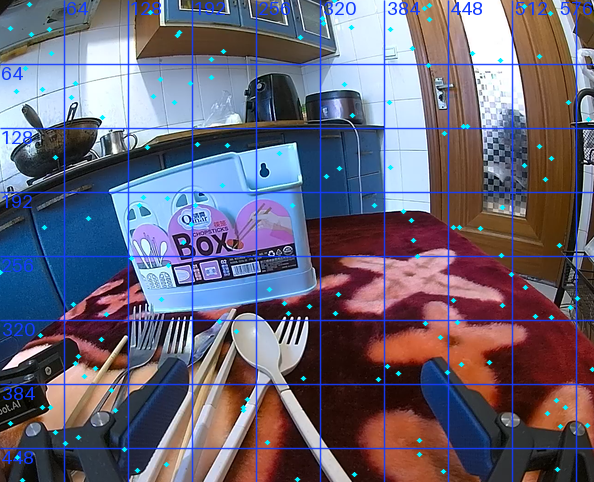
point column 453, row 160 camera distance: 1.28 m
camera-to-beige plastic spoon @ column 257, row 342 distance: 0.17 m
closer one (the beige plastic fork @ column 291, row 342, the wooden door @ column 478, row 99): The beige plastic fork
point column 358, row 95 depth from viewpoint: 1.37 m
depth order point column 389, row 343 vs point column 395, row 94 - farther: Point column 395, row 94
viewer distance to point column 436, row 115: 1.25 m
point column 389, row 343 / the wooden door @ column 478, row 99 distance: 1.47 m
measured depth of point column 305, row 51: 1.40 m
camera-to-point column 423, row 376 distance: 0.10 m
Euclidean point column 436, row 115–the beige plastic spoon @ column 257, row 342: 1.51 m
